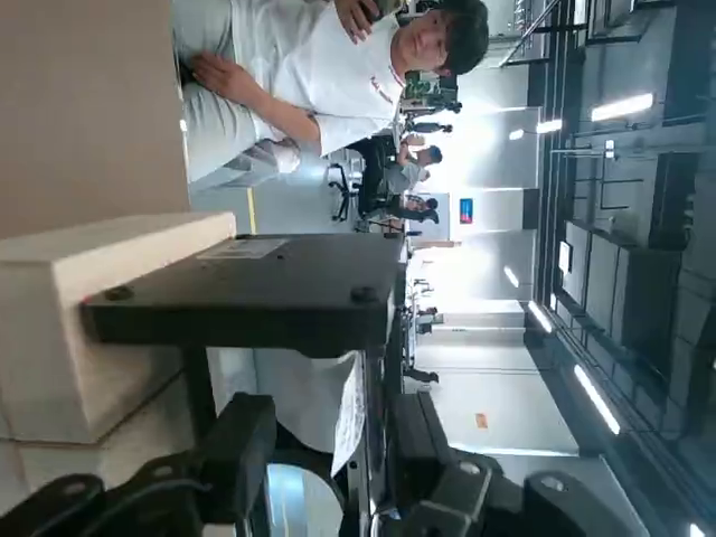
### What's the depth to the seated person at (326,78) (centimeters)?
Depth: 118.8 cm.

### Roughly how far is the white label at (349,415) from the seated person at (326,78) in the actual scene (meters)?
Best guess: 1.158 m.

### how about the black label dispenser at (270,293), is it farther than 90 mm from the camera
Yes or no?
yes

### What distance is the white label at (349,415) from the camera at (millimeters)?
It's 204 mm away.

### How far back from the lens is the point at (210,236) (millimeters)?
Close to 344 mm.

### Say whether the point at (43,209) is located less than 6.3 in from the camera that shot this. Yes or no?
no

